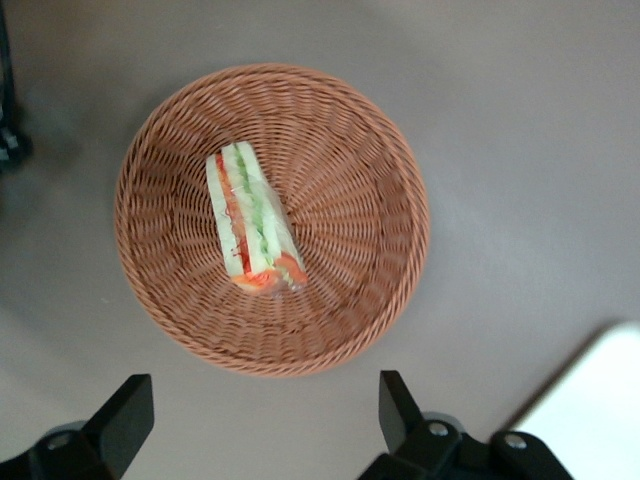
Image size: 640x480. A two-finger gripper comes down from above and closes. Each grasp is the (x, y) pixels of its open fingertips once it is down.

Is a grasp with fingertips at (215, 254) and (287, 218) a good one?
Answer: Yes

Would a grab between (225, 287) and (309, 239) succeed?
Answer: Yes

